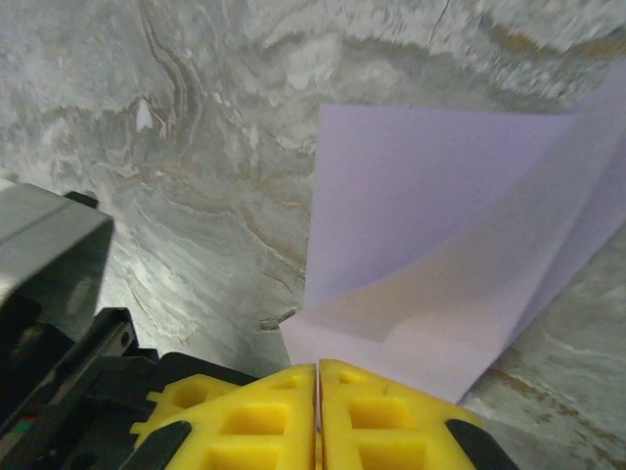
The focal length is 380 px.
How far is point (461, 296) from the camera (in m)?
0.094
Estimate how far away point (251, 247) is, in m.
0.154
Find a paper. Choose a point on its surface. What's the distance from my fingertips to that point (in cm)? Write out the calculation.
Where the fingertips would meet: pixel (318, 380), depth ≈ 9.3 cm
Paper: pixel (455, 219), depth ≈ 9.3 cm
Forward = object depth - fingertip depth = 9.3 - 9.3 = 0.0 cm
Right of the fingertips ≈ 3.3 cm
Down from the fingertips ≈ -3.9 cm
Total distance = √(forward² + right² + down²) = √(0.0² + 3.3² + (-3.9)²) = 5.1 cm
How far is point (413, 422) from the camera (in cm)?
6.5
